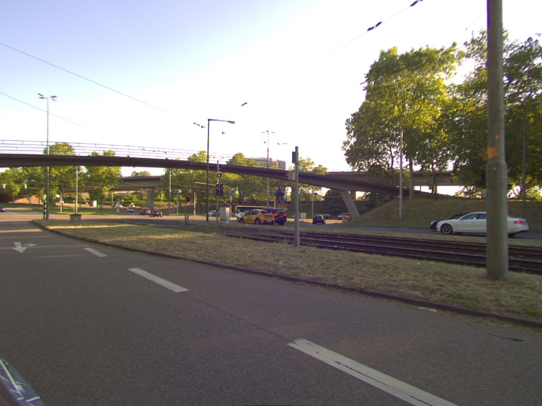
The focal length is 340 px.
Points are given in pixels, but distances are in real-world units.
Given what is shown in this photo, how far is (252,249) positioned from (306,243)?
2.31m

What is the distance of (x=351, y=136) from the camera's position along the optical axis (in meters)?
48.5

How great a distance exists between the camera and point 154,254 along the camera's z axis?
10.5 meters

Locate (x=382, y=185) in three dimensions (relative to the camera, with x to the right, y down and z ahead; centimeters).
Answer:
(1564, -239, 4720)

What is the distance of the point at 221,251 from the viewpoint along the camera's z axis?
9775 mm

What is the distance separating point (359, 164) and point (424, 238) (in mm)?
41989

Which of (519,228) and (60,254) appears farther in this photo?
(519,228)

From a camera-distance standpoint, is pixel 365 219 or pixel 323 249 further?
pixel 365 219

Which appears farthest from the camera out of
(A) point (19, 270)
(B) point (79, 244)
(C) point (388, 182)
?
(C) point (388, 182)

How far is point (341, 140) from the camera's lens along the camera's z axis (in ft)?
193

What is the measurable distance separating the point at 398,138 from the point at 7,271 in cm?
4655

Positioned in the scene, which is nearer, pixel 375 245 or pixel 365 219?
pixel 375 245

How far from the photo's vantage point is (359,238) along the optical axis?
14.9m

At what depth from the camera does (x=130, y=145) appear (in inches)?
1377

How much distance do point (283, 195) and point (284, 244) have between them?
40.6 m

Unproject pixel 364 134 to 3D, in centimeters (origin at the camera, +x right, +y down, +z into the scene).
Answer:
(1202, -852, 4312)

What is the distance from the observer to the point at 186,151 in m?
37.0

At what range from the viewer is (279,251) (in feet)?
31.2

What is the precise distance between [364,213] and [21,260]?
44408mm

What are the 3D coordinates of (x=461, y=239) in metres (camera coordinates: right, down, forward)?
(7.74, 1.45, 13.63)

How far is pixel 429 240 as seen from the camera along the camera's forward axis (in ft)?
45.7

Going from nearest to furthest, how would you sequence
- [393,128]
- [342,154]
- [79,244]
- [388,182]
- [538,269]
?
[538,269], [79,244], [393,128], [388,182], [342,154]

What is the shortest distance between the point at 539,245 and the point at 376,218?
1224 inches
